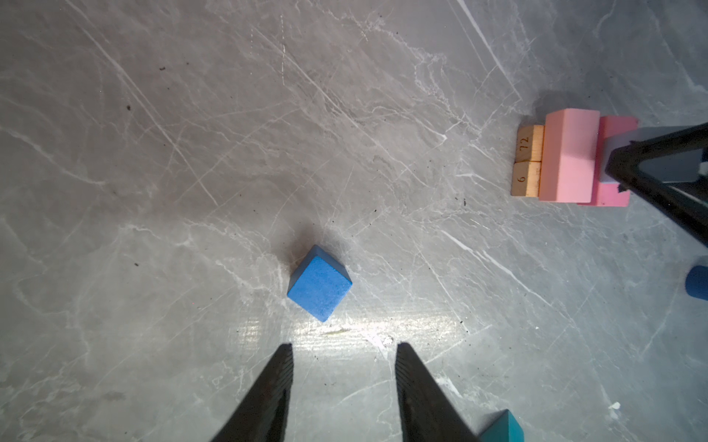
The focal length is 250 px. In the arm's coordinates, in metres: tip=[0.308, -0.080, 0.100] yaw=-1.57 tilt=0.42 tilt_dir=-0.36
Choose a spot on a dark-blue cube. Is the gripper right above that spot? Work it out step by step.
Dark-blue cube: at (320, 287)
Spot straight below the gripper: (327, 297)
Offset right in the image ≈ -0.004 m
Offset up in the image ≈ 0.007 m
Image right, in the arm's axes = (cos(yaw), sin(yaw)) = (cos(-1.57), sin(-1.57)) = (0.001, -1.000)
Image up, in the arm's axes = (-sin(yaw), cos(yaw)) = (1.000, 0.001)
Move = offset right · image right + offset up · image up = -0.004 · (0.001, -1.000) + 0.007 · (1.000, 0.001) = (0.007, 0.004) m
Goal = tip + move = (0.308, -0.080) + (0.007, 0.004) = (0.315, -0.076) m
Length of the move = √(0.007² + 0.004²) = 0.008 m
Lined up (within 0.02 m)? 0.008 < 0.02, so yes
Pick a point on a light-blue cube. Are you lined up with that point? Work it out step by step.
Light-blue cube: at (609, 152)
Spot straight below the gripper: (327, 297)
Offset right in the image ≈ 0.196 m
Offset up in the image ≈ 0.088 m
Image right, in the arm's axes = (cos(yaw), sin(yaw)) = (cos(-1.57), sin(-1.57)) = (0.001, -1.000)
Image up, in the arm's axes = (-sin(yaw), cos(yaw)) = (1.000, 0.001)
Move = offset right · image right + offset up · image up = 0.196 · (0.001, -1.000) + 0.088 · (1.000, 0.001) = (0.088, -0.196) m
Goal = tip + move = (0.308, -0.080) + (0.088, -0.196) = (0.396, -0.276) m
Length of the move = √(0.088² + (-0.196)²) = 0.215 m
Lined up (within 0.02 m)? 0.215 ≥ 0.02, so no
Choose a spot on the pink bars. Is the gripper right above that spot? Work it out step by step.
Pink bars: at (568, 152)
Spot straight below the gripper: (327, 297)
Offset right in the image ≈ 0.169 m
Offset up in the image ≈ 0.088 m
Image right, in the arm's axes = (cos(yaw), sin(yaw)) = (cos(-1.57), sin(-1.57)) = (0.001, -1.000)
Image up, in the arm's axes = (-sin(yaw), cos(yaw)) = (1.000, 0.001)
Move = offset right · image right + offset up · image up = 0.169 · (0.001, -1.000) + 0.088 · (1.000, 0.001) = (0.088, -0.169) m
Goal = tip + move = (0.308, -0.080) + (0.088, -0.169) = (0.396, -0.249) m
Length of the move = √(0.088² + (-0.169)²) = 0.191 m
Lined up (within 0.02 m)? 0.191 ≥ 0.02, so no
